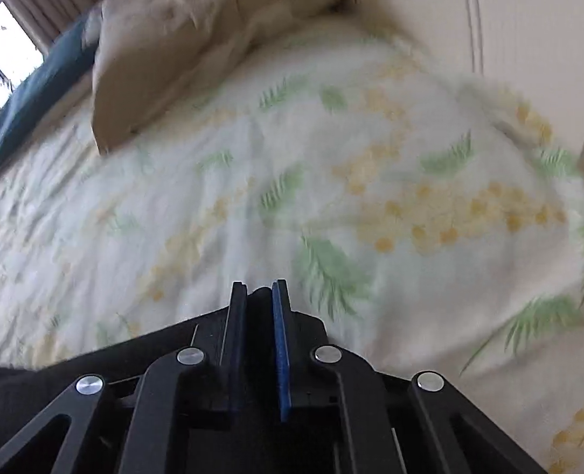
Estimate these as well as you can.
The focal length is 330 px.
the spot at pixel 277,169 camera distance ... 211 mm.
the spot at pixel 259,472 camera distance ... 112 mm.
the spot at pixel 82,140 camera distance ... 411 mm.
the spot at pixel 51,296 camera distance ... 245 mm.
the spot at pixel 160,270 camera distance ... 205 mm.
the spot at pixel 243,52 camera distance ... 324 mm.
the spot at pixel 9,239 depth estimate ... 370 mm.
